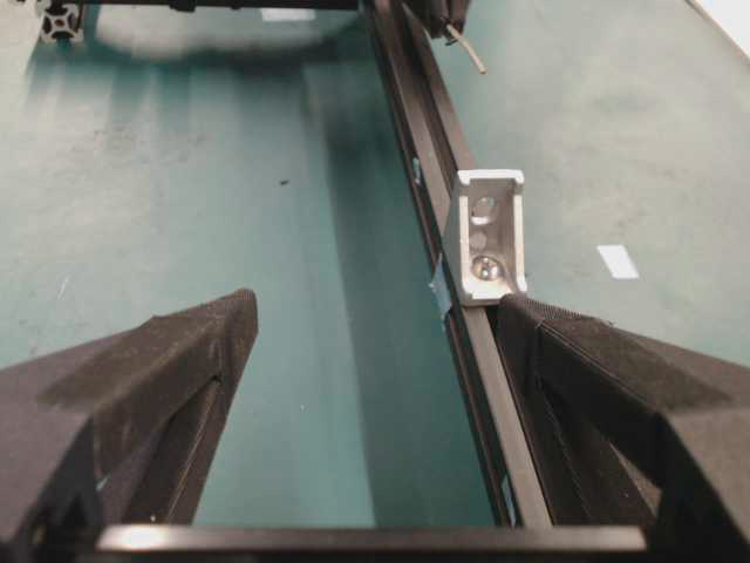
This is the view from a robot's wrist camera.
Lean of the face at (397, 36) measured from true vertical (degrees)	87
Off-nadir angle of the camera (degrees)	45
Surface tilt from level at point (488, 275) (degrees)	10
